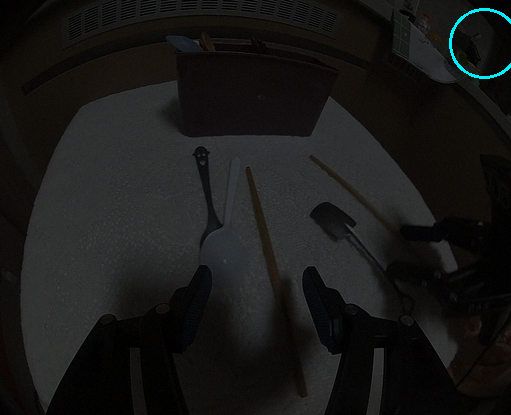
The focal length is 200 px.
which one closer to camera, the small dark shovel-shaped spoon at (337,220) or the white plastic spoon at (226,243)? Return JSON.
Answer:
{"estimate": "white plastic spoon"}
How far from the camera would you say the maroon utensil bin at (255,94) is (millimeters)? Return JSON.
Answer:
{"estimate_mm": 192}
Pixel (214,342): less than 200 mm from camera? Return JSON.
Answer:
{"estimate": true}
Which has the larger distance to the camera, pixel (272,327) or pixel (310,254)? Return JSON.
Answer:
{"estimate": "pixel (310,254)"}
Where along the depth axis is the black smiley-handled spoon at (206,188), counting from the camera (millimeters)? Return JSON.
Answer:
{"estimate_mm": 179}
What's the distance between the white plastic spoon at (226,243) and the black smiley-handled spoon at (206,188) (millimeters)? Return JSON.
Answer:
{"estimate_mm": 64}
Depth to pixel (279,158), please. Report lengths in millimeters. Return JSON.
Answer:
{"estimate_mm": 222}
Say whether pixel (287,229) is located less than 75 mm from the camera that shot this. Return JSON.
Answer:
{"estimate": false}
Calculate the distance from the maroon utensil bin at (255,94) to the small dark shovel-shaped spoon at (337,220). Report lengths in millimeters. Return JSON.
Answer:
{"estimate_mm": 156}
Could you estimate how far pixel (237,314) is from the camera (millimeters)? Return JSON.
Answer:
{"estimate_mm": 122}
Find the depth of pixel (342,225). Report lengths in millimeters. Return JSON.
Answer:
{"estimate_mm": 178}
